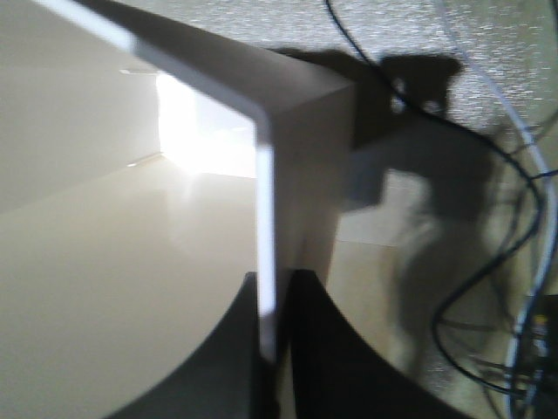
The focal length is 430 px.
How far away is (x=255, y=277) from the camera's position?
0.400 feet

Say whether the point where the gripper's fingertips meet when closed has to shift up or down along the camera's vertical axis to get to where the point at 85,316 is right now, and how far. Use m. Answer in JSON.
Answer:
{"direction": "down", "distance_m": 0.046}

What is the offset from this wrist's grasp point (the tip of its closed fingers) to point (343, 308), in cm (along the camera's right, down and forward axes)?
(9.3, 13.5, 51.9)

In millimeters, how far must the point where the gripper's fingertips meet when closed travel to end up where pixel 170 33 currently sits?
82

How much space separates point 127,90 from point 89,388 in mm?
362

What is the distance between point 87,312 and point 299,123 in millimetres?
224

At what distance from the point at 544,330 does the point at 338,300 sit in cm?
26.3

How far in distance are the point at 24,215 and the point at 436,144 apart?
1.550 feet

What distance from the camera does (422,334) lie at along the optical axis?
2.063 feet

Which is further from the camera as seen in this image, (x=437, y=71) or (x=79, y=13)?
(x=437, y=71)

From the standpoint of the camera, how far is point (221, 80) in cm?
9.2

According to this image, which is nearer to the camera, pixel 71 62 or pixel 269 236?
pixel 269 236

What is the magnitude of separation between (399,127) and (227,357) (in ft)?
1.736

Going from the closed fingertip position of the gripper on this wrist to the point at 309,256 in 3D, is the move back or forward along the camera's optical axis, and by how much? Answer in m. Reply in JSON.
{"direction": "forward", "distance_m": 0.046}

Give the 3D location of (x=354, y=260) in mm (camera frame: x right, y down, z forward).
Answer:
(106, 91, 616)

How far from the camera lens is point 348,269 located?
2.062ft

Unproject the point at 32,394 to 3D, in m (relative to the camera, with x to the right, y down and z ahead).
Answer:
(-0.121, 0.097, 0.213)

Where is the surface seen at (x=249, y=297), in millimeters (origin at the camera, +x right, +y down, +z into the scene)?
(-8, 25, 108)

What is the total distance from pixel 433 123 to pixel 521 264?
0.734 ft

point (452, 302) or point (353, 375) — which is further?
point (452, 302)

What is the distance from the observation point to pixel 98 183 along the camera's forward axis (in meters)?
0.475

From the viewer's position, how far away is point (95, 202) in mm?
443

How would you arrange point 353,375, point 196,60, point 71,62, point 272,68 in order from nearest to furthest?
point 353,375, point 196,60, point 272,68, point 71,62

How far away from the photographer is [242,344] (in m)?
0.086

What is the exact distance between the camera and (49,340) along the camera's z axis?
251 mm

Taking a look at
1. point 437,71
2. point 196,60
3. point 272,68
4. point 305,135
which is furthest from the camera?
point 437,71

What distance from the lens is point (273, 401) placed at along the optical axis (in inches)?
3.81
